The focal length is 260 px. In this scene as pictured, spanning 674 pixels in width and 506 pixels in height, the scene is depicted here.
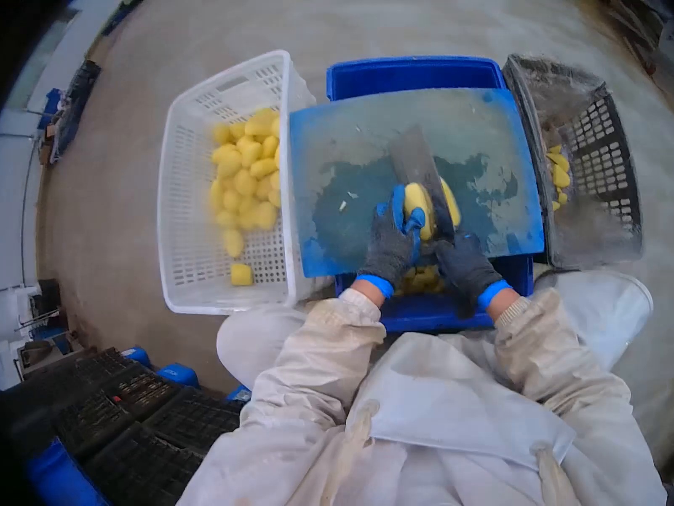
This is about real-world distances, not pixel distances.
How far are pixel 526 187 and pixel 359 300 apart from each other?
37.8 centimetres

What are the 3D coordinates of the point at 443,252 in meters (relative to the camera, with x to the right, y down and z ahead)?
(0.147, -0.002, 0.340)

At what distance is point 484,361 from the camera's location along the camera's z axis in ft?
1.145

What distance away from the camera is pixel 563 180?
0.575 metres

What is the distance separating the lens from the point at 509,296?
0.901 ft

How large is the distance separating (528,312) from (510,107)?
0.417 meters

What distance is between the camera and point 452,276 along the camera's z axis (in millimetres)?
322

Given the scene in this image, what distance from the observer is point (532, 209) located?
380mm

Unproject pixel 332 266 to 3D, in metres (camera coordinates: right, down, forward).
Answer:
(-0.009, 0.024, 0.479)

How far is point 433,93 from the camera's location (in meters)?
0.412

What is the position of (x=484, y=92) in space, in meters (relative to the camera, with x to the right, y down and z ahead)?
(0.285, -0.335, 0.391)

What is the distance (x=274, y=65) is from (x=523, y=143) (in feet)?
1.965

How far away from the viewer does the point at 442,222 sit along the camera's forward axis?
14.52 inches

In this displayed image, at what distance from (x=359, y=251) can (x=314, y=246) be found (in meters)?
0.082

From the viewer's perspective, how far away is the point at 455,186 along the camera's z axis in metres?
0.414

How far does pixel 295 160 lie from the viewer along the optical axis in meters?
0.485

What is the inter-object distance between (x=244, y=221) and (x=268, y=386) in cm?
66.0

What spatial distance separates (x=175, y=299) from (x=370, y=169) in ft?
1.949
